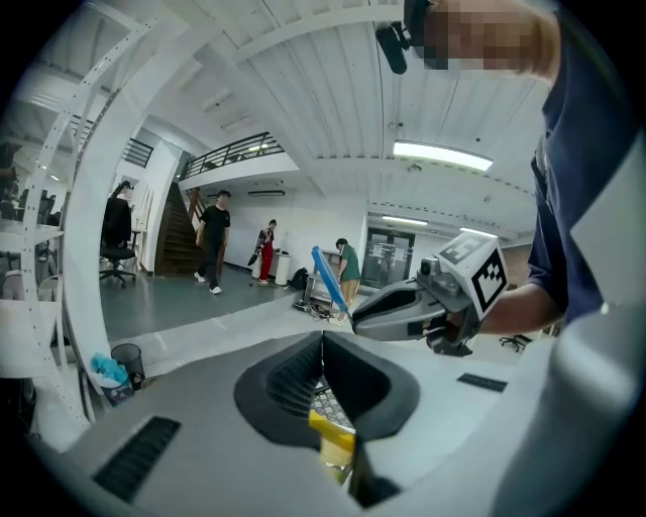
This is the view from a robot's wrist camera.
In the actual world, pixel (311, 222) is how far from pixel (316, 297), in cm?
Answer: Approximately 185.7 cm.
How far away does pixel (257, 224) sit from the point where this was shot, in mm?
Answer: Approximately 4273 mm.
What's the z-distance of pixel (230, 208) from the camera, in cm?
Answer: Approximately 466.6 cm.
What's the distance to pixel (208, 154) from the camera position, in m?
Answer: Approximately 3.851 m.
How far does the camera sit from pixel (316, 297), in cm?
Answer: Approximately 353.5 cm.
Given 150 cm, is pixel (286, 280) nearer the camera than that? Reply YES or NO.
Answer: NO.
